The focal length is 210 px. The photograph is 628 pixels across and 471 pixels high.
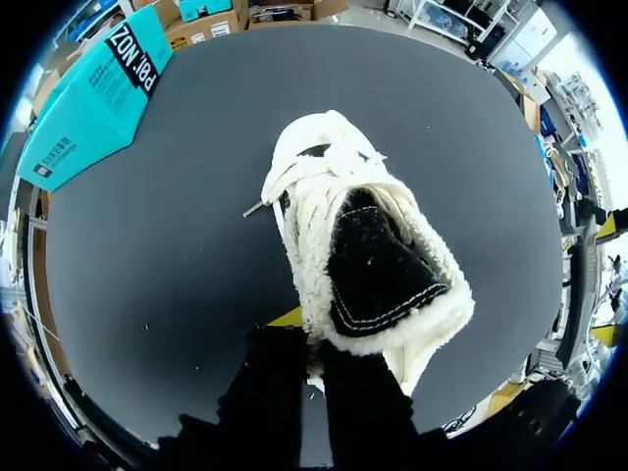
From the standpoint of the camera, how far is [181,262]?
0.537ft

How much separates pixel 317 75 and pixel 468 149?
0.225m

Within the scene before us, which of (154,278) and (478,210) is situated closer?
(154,278)

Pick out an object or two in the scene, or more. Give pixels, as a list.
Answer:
- shoe [363,226]

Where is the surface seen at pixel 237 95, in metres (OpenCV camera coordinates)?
(-0.093, -0.162, 0.198)

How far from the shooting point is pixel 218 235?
171mm

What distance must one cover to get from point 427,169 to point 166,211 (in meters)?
0.279

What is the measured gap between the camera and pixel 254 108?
0.195 metres

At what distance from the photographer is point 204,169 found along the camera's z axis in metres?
0.180

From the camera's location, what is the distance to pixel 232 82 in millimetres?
201

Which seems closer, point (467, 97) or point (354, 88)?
point (354, 88)

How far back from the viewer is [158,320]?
5.95 inches

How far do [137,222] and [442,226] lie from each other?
12.91 inches

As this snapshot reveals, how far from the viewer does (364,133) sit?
19.8 centimetres

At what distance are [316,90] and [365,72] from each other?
87 millimetres

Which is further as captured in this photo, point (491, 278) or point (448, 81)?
point (448, 81)

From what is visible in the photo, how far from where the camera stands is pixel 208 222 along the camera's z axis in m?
0.172

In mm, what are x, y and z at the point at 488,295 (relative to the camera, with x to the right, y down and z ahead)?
(214, 81, 182)
